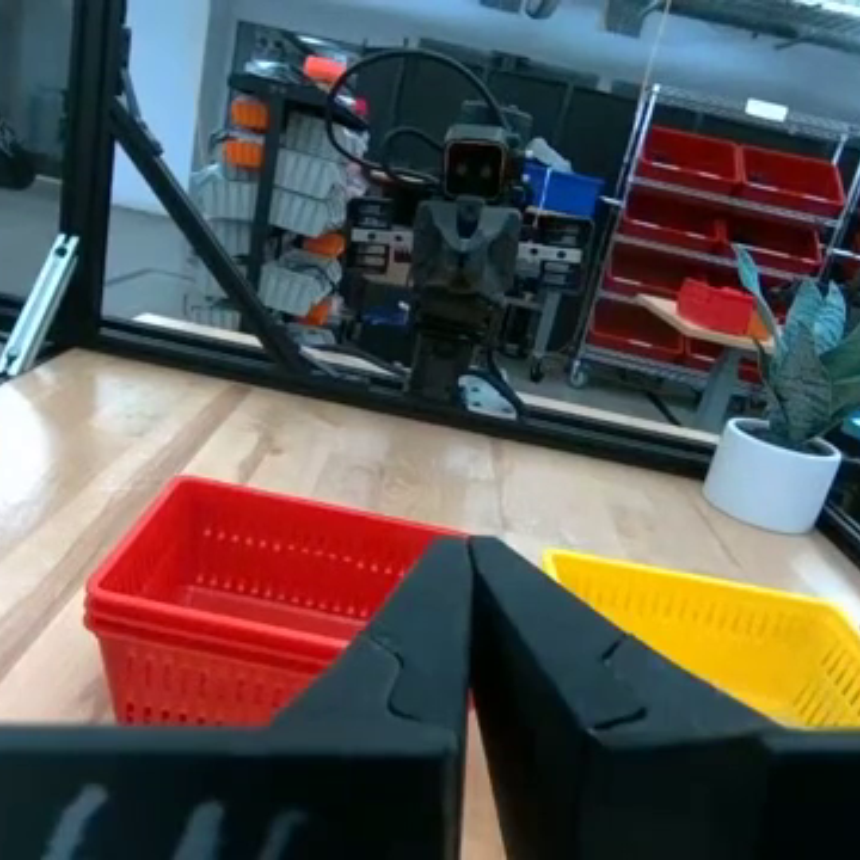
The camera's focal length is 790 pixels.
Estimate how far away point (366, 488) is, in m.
0.579
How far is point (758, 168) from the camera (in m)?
3.561
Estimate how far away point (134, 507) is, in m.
0.481
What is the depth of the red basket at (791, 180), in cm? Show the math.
Actual span ≈ 44.6 cm
Edges: (744, 173), (845, 192)
Span in pixels = √((845 - 744)² + (192 - 173)²) = 103 px
Distance from the camera = focal length · actual span / span in pixels = 790 · 44.6 / 103 = 342.1 cm
